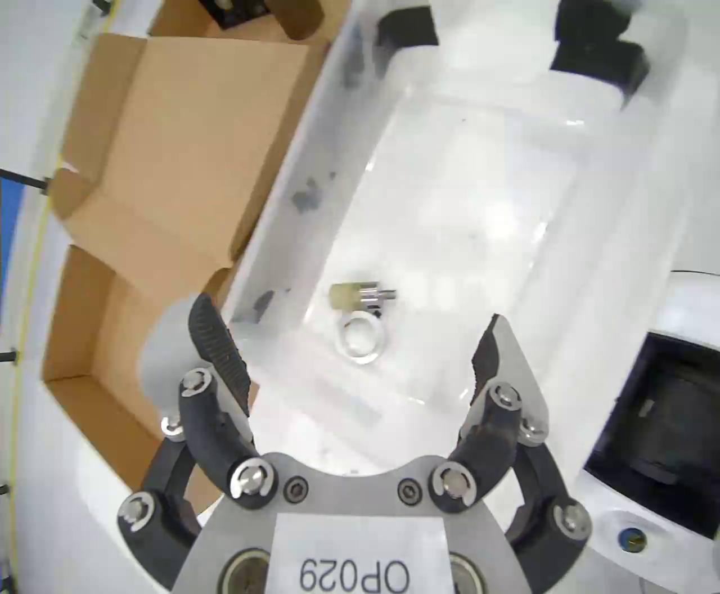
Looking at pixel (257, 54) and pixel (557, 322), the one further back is pixel (257, 54).
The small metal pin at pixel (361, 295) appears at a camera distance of 25.3 centimeters.
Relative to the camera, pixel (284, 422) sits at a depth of 28.4 centimeters.
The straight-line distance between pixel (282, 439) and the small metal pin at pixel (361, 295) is 17.6 centimeters.
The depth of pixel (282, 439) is 28.3 centimeters.
